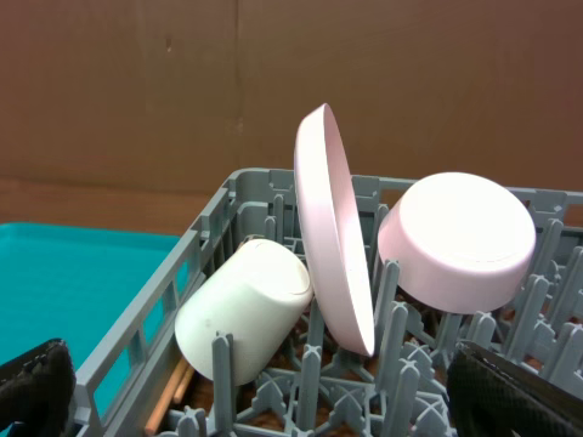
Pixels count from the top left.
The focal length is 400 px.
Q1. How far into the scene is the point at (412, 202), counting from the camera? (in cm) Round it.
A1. About 33 centimetres from the camera.

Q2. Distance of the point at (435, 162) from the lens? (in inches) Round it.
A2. 23 inches from the camera.

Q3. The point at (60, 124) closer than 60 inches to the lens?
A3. Yes

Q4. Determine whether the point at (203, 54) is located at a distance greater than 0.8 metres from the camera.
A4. No

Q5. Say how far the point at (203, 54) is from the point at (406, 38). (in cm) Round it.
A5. It comes to 28 centimetres.

